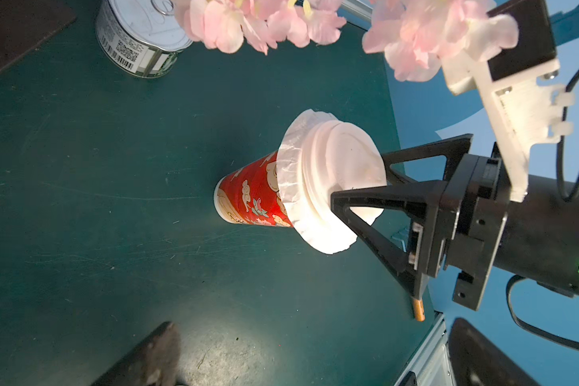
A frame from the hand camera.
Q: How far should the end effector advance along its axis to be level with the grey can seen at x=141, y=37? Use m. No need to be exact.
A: 0.20 meters.
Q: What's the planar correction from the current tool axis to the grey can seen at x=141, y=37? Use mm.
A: Left by 151 millimeters and up by 79 millimeters.
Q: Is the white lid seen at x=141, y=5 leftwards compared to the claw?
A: Yes.
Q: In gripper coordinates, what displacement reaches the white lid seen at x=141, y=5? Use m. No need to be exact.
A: Left by 0.15 meters, up by 0.10 meters and forward by 0.21 meters.
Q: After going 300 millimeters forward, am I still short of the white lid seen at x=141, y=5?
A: No.
